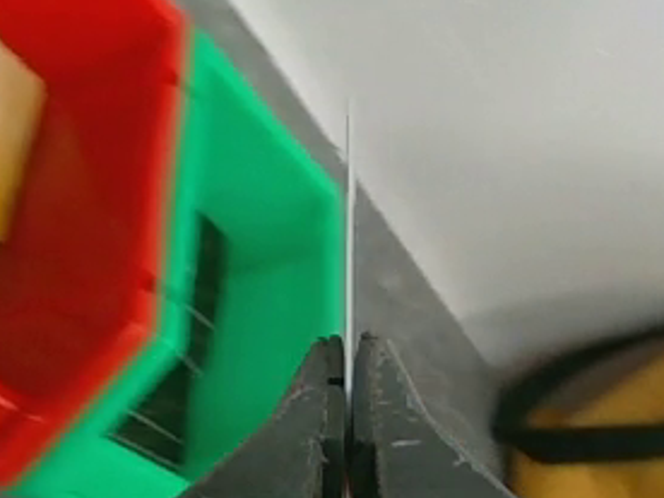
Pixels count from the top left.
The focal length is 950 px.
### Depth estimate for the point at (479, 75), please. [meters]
0.671

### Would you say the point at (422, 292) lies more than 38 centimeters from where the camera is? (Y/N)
Y

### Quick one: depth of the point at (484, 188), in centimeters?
75.1

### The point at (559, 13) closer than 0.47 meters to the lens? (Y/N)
N

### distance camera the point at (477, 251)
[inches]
31.7

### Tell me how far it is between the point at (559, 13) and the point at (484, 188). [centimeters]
16.6

